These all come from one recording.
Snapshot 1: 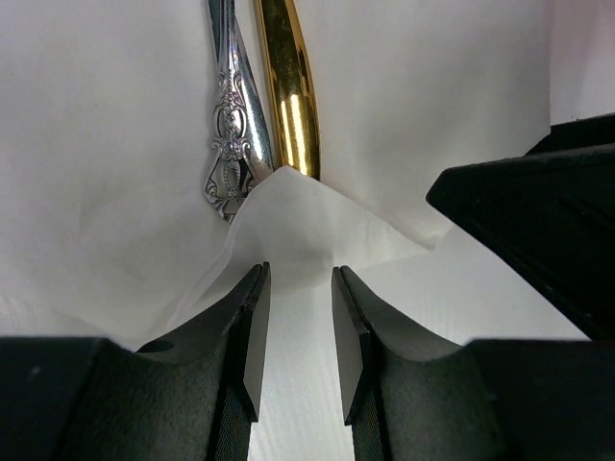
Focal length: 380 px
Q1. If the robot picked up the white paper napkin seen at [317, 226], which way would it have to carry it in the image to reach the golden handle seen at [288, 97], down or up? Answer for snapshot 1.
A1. Up.

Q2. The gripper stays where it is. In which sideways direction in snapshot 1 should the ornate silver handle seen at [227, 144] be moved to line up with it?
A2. Right.

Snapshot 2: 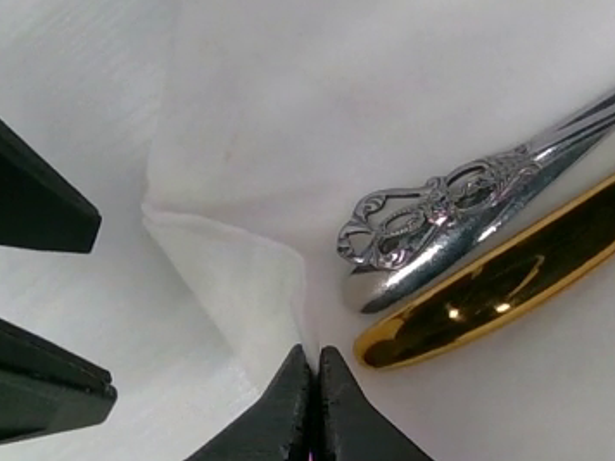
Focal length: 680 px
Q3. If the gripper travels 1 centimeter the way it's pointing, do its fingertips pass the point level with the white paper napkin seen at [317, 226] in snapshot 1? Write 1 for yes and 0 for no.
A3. 0

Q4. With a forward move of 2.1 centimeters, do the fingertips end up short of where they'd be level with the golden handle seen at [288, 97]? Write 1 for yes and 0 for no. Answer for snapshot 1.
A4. 1

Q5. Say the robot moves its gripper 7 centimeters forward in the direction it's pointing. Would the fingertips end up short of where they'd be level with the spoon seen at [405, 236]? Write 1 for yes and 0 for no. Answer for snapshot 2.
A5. 0

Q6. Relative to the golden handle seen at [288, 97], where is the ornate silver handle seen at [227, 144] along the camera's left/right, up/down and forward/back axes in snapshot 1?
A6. Left: 2.2 centimeters; down: 1.8 centimeters; back: 0.2 centimeters.

